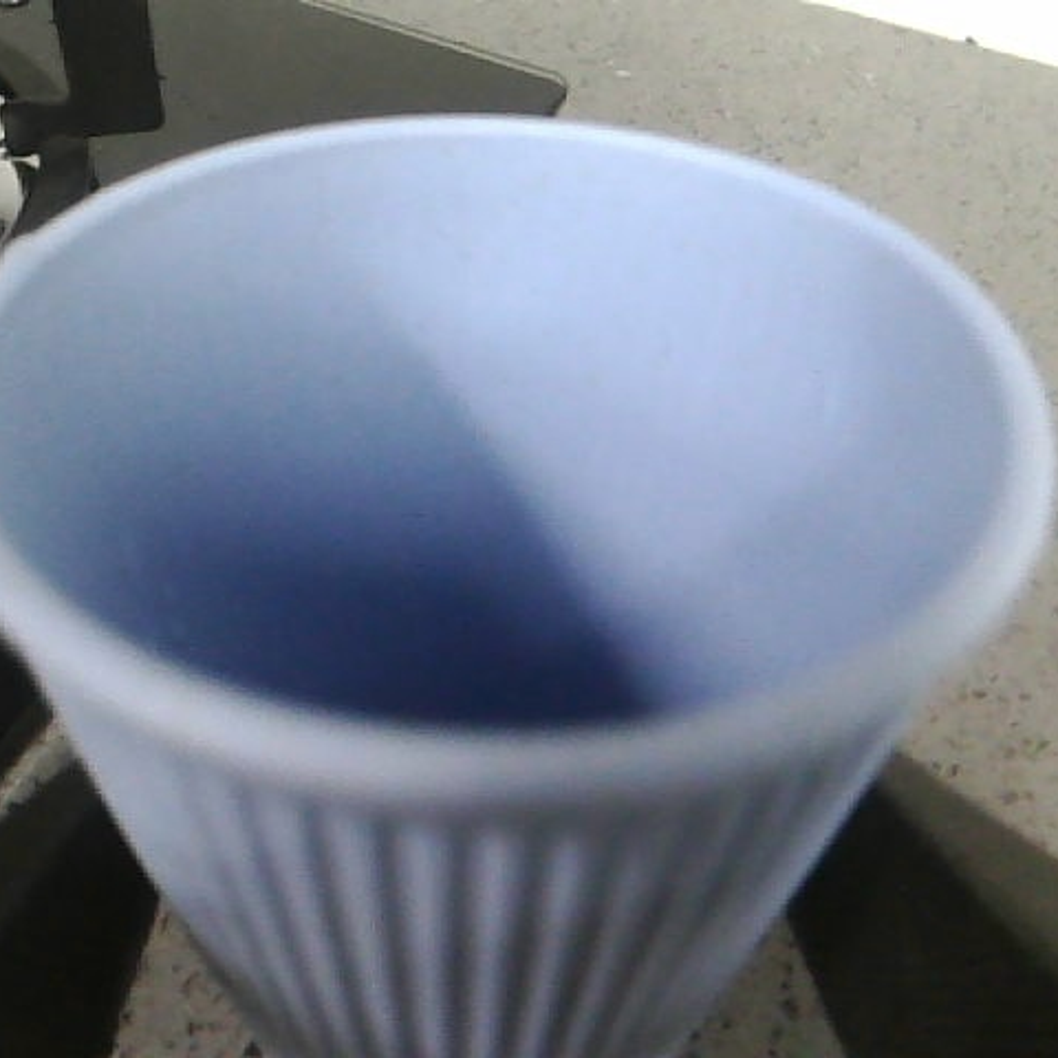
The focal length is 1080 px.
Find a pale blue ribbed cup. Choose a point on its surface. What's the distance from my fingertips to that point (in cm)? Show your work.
Where the fingertips would meet: at (486, 799), depth ≈ 11.7 cm
Pale blue ribbed cup: at (479, 516), depth ≈ 14.5 cm
Ahead = object depth - fingertip depth = 14.5 - 11.7 = 2.8 cm
Right of the fingertips ≈ -0.1 cm
Down from the fingertips ≈ -3.0 cm
Distance = √(ahead² + right² + down²) = √(2.8² + (-0.1)² + (-3.0)²) = 4.1 cm
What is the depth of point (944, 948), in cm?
8.3
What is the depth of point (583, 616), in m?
0.144
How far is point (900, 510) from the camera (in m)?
0.092
